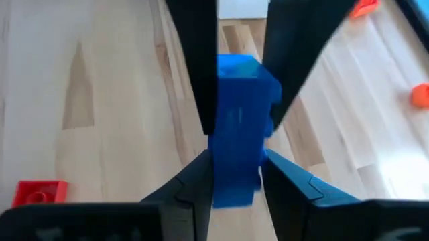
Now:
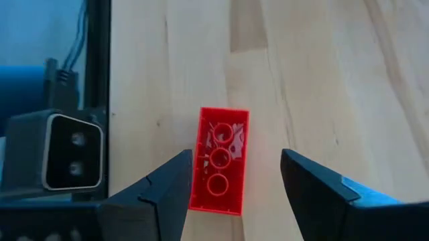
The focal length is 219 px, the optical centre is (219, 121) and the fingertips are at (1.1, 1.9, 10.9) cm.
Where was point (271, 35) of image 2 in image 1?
[98, 116]
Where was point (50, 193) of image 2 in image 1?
out of view
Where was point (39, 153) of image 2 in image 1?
out of view
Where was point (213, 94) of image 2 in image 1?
[40, 162]
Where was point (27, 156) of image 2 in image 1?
out of view
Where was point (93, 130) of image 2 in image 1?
out of view
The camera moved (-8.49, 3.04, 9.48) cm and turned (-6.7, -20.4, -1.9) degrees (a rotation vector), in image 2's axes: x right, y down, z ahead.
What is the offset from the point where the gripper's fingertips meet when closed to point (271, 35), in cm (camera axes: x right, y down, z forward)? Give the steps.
Same point in image 1: (98, 116)
Lens distortion: small
With the camera's turn undone = (98, 116) rotated by (6.7, 20.4, 1.9) degrees = (186, 90)
Shift in x = 186 - 271 = -85 px
Pixels from centre = 186 - 219 = -33 px
Depth = (focal length · move right - pixels from centre · move ahead) / shift = (219 · (-8.49) - (-33) · 9.48) / (-85) = (-1859.31 - (-312.84)) / (-85) = -1546.47 / (-85) = 18.2 cm
Right of the camera = (x - centre x) · depth / focal length = (271 - 219) · 18.2 / 219 = 4.3 cm
Down from the camera = (y - centre y) · depth / focal length = (35 - 121) · 18.2 / 219 = -7.1 cm
Offset = (right, down, depth) - fingertips = (4.3, -7.1, 18.2) - (1.1, 1.9, 10.9) = (3.2, -9.0, 7.3) cm
Would the fingertips close on that exact spot? no
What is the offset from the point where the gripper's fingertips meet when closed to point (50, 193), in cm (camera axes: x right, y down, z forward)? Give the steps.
Same point in image 1: out of view, so can't triangulate
Depth ≈ 11.2 cm
Right of the camera ≈ -8.8 cm
Down from the camera ≈ 3.8 cm
Offset = (right, down, depth) - fingertips = (-8.8, 3.8, 11.2) - (1.1, 1.9, 10.9) = (-9.9, 1.9, 0.3) cm
Would the fingertips close on that exact spot? no
